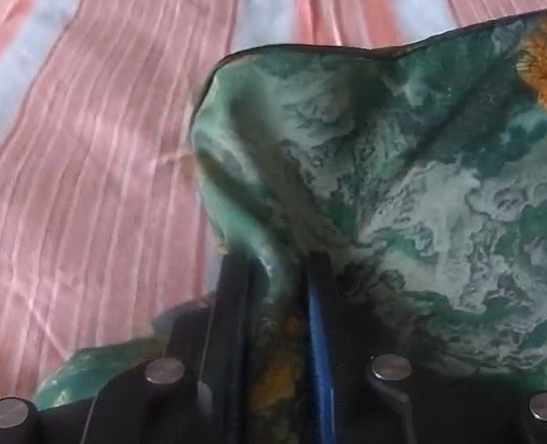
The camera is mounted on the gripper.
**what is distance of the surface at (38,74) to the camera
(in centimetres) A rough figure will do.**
21

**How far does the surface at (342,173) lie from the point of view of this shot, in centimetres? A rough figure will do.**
13

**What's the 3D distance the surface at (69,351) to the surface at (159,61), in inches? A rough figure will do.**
5

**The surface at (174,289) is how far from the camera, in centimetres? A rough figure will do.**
14

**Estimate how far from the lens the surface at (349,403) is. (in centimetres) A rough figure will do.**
8

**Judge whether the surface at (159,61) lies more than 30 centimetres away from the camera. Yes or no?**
no

